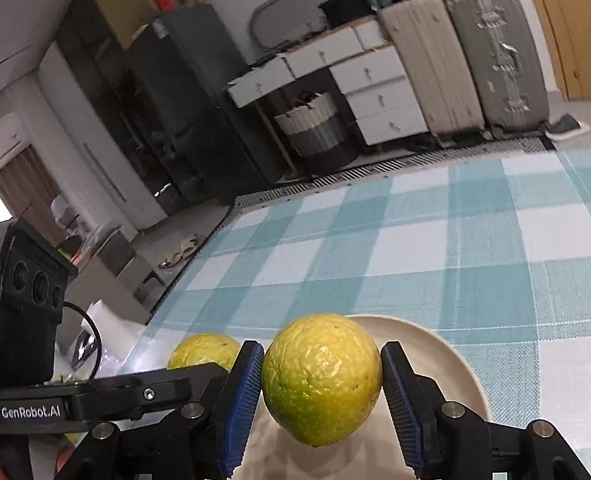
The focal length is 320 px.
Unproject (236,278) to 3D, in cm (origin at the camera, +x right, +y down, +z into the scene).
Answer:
(-7.9, 5.1, 41.5)

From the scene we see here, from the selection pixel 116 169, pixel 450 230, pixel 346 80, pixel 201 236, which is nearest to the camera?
pixel 450 230

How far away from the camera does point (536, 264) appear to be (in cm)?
18.0

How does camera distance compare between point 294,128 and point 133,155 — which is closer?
point 294,128

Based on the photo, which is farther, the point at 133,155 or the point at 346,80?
the point at 133,155

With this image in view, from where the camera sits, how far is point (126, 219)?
3.145 m

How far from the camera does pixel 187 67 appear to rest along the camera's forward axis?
67.54 inches

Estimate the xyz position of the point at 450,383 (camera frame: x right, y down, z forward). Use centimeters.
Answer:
(8.4, 7.7, 14.3)

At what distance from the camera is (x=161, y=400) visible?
0.128 metres

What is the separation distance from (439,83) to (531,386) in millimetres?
1567

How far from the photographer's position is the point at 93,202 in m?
2.873

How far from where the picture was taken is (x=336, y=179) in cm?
174.8

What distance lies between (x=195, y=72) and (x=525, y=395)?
212.1 cm

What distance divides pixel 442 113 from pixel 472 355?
1.563 metres

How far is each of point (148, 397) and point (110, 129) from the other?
3.050 meters

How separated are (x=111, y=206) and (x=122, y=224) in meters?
0.246

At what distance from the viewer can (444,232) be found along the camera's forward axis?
0.269 metres

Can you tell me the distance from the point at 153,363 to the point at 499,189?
1.512 ft

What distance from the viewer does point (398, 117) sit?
1.515 metres

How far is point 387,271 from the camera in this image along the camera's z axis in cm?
26.6

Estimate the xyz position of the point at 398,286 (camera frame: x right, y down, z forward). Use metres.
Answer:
(0.083, 0.037, 0.244)

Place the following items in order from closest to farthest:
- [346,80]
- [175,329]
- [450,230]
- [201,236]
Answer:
[450,230], [175,329], [346,80], [201,236]

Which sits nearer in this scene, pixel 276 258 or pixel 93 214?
pixel 276 258
